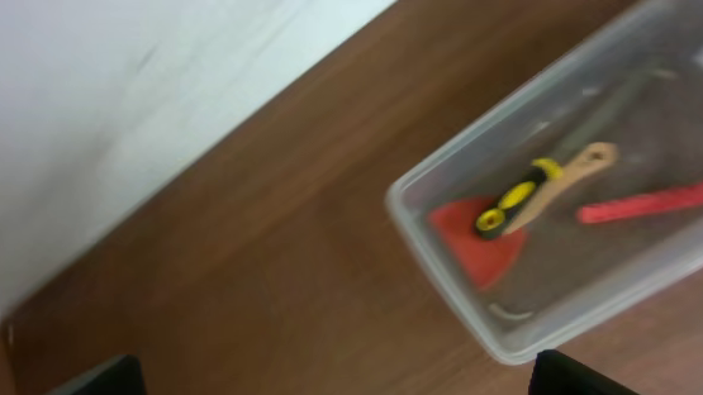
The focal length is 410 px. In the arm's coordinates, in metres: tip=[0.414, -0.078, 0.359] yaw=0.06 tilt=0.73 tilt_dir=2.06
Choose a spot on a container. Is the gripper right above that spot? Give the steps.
Container: at (588, 267)
Where the gripper would land: (459, 323)
Gap right in the picture ≈ 0.125 m
Gap up in the picture ≈ 0.057 m
Picture right, in the arm's axes = (cos(yaw), sin(yaw)) = (cos(0.06), sin(0.06)) = (0.998, 0.060)
Picture up, in the arm's axes = (-sin(yaw), cos(yaw)) = (-0.060, 0.998)
Move = gap right × picture right + gap up × picture up = 0.125 × (0.998, 0.060) + 0.057 × (-0.060, 0.998) = (0.121, 0.064) m
Target = tip + move = (0.414, -0.078) + (0.121, 0.064) = (0.535, -0.014) m
Distance to move = √(0.121² + 0.064²) = 0.137 m
Lined up (within 0.02 m)? 0.137 ≥ 0.02, so no
